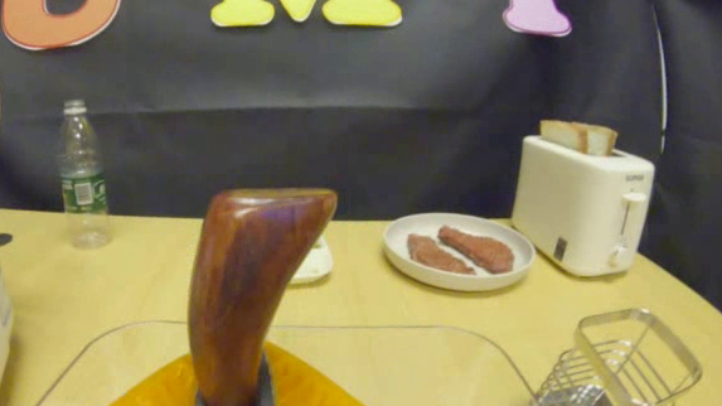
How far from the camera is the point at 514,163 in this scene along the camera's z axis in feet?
2.631

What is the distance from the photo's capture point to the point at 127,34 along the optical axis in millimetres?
559

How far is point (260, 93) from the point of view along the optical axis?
64.9 centimetres

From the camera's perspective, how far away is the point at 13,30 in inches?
18.70

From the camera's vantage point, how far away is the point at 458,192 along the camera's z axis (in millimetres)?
785

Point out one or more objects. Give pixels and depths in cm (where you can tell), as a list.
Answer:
- white toaster [580, 203]
- brown wooden spoon [246, 285]: 8.1 cm
- water bottle [82, 178]
- wire chopstick holder [605, 392]

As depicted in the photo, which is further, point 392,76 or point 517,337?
point 392,76

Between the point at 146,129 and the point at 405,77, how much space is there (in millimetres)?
472

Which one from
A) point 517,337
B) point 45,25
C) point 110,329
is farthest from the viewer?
point 45,25

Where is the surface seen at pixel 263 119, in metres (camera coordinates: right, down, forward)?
(-0.161, -0.163, 0.660)

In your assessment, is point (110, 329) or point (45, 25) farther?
point (45, 25)

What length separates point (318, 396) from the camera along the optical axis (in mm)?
104

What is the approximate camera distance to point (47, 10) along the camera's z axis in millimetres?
493

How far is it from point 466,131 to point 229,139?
1.455 feet

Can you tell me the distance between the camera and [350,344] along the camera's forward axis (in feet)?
1.061

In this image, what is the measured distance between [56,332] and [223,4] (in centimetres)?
63.1

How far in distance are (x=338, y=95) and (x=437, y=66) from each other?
0.669 feet

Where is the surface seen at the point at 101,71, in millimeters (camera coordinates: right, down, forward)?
(-434, -267, 559)
